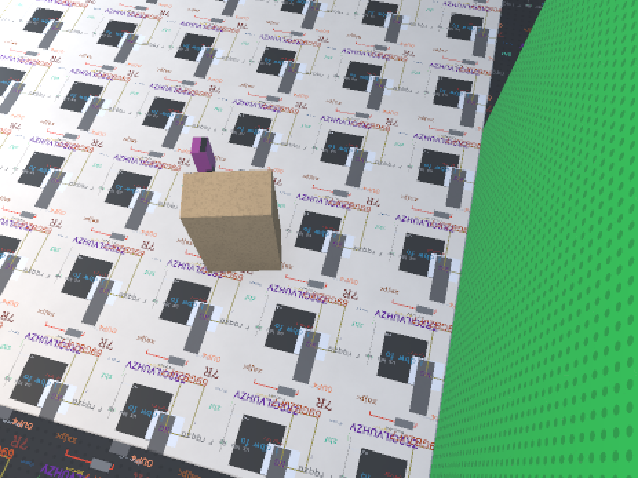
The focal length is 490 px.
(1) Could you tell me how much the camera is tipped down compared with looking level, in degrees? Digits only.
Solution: 64
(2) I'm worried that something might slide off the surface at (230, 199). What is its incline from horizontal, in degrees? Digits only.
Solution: 0
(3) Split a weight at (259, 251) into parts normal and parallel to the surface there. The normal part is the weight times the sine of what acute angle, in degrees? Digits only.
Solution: 0
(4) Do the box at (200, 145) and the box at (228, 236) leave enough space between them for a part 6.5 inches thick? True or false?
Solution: false
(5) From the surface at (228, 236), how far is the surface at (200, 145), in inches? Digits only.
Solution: 7.8
